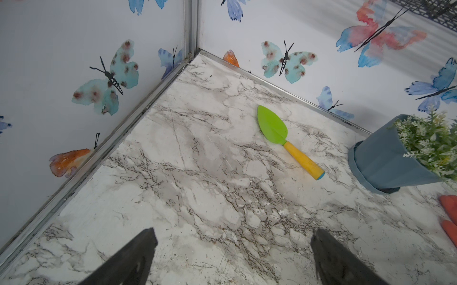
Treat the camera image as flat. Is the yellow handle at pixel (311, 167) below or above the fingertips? above
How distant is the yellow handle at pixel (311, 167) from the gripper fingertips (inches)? 12.0 in
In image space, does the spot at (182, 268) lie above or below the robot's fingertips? below
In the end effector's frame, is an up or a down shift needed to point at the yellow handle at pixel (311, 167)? down
